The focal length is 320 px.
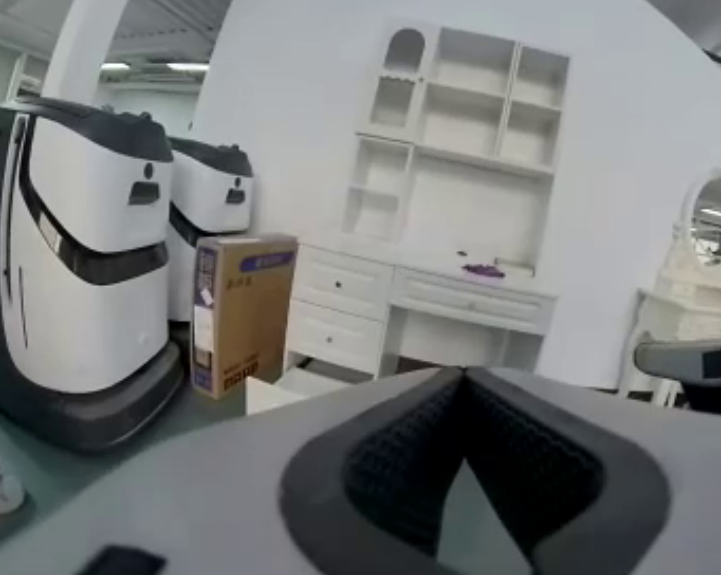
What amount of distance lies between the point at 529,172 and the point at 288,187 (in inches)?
52.35

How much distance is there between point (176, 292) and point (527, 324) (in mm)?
1478

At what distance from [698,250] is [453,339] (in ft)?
5.335

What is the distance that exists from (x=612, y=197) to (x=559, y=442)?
6.051 ft

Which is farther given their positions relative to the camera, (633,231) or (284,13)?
(284,13)

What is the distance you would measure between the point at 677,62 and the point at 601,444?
2.401m

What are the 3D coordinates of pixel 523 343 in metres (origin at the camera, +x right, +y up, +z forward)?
(0.750, -0.295, 1.401)

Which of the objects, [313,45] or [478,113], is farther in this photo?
[313,45]

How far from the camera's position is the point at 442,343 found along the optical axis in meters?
1.777

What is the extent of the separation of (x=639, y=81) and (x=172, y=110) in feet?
16.814

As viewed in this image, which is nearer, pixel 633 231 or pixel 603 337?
pixel 633 231

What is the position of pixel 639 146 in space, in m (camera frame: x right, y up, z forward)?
(1.501, 0.731, 1.185)

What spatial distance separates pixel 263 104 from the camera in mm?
1781

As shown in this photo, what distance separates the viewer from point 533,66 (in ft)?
3.991

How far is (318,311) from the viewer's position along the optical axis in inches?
50.20

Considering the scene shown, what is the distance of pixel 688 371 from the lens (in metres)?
0.148

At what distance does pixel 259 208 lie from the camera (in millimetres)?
1908

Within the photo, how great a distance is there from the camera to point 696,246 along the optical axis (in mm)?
1221

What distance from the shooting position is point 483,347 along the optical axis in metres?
1.713

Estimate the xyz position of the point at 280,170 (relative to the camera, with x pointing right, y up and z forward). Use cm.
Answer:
(-48.9, 65.9, 182.2)

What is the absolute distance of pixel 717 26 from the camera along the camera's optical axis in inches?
56.27
